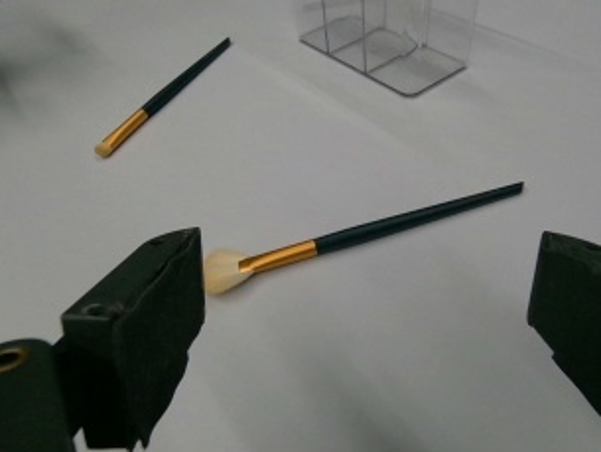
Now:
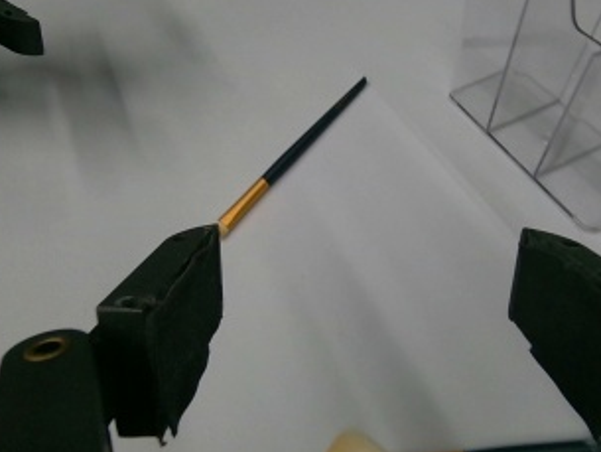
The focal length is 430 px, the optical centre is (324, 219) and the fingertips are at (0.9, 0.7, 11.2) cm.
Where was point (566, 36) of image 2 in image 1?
out of view
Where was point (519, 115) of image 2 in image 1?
[352, 40]
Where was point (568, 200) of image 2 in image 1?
[393, 82]
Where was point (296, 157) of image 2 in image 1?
[174, 93]
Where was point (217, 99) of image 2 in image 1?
[99, 73]
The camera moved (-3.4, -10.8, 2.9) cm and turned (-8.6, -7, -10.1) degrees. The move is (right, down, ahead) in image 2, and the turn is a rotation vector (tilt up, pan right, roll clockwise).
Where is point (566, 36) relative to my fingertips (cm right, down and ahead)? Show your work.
In image 1: out of view, so can't triangulate
Depth ≈ 17.9 cm
Right of the camera ≈ 10.2 cm
Down from the camera ≈ -7.7 cm
Offset = (right, down, depth) - fingertips = (10.2, -7.7, 17.9) - (0.9, 0.7, 11.2) = (9.3, -8.4, 6.7) cm
If I closed now, would that point be between the fingertips? no
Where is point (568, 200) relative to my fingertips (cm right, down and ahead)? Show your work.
In image 1: (393, 82)
Lens distortion: small
With the camera's turn undone = (393, 82) rotated by (8.6, 7, 10.1) degrees = (486, 22)
Disparity in y = 22 - 200 = -178 px
Pixels from centre = 22 - 219 = -197 px
Depth = (focal length × move down - pixels from centre × move ahead) / disparity = (430 × (-10.8) - (-197) × 2.9) / (-178) = (-4644 - (-571.3)) / (-178) = -4072.7 / (-178) = 22.9 cm
Right of the camera = (x - centre x) × depth / focal length = (568 - 324) × 22.9 / 430 = 13.0 cm
Down from the camera = (y - centre y) × depth / focal length = (200 - 219) × 22.9 / 430 = -1.0 cm
Offset = (right, down, depth) - fingertips = (13.0, -1.0, 22.9) - (0.9, 0.7, 11.2) = (12.1, -1.7, 11.7) cm
If I closed now, would that point be between the fingertips? no
